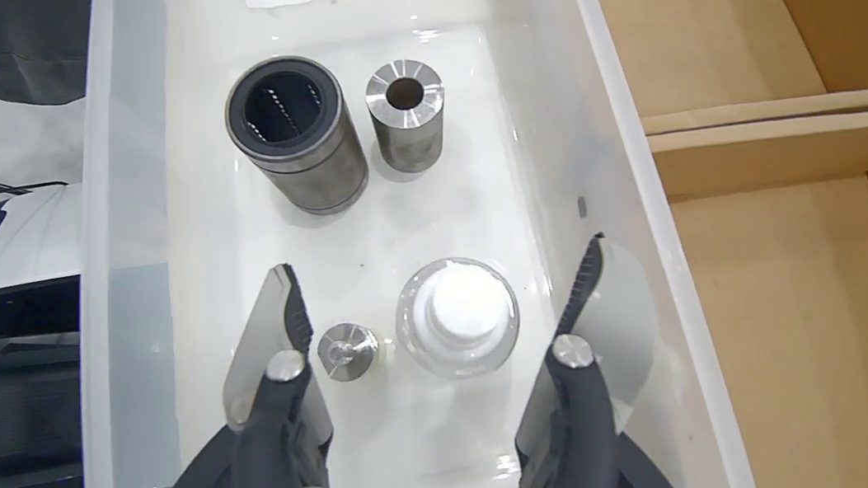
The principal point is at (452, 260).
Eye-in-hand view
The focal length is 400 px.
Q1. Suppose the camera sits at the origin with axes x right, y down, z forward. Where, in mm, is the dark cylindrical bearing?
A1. (-62, -50, 164)

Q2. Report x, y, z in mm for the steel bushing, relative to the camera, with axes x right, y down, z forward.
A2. (-19, -68, 187)

